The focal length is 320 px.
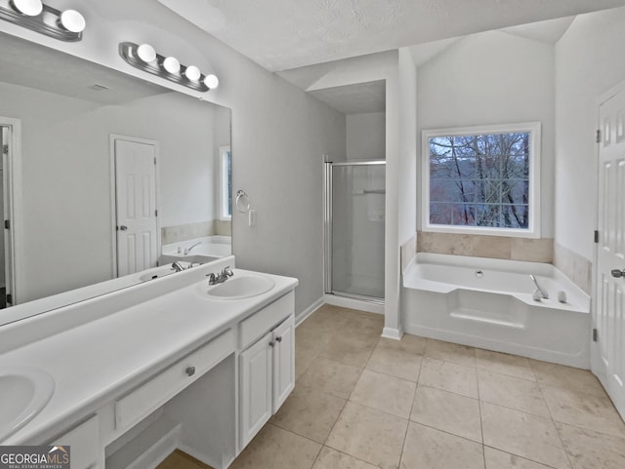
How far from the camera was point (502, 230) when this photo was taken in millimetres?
3658

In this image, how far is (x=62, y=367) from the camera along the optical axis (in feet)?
3.47

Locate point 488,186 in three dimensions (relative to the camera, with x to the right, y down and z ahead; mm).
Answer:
(2090, -567, 3766)

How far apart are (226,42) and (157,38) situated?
0.53 meters

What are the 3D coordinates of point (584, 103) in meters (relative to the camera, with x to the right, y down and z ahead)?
(2.17, -1.04, 2.53)

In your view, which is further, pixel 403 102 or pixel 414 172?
pixel 414 172

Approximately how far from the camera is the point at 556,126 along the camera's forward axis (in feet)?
10.7

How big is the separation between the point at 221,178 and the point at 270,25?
101 centimetres

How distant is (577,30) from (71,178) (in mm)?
3829

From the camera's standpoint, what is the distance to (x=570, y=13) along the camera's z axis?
182 centimetres

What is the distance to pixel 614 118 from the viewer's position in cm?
202

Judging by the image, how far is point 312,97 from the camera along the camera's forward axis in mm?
3361

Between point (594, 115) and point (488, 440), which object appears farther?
point (594, 115)

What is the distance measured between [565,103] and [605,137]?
1.07 metres

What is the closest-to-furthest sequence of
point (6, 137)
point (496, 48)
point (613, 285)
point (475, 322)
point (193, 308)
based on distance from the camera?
point (6, 137), point (193, 308), point (613, 285), point (475, 322), point (496, 48)

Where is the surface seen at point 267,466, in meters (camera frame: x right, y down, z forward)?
(-0.23, 1.18, 1.61)

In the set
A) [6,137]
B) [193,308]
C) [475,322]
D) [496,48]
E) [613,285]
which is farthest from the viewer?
[496,48]

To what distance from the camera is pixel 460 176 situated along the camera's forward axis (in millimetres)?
3873

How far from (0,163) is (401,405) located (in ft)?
7.84

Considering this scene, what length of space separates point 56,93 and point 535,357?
358 centimetres

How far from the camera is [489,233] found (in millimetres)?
3695

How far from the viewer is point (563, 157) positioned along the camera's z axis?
3.01 meters

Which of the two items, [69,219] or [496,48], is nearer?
[69,219]
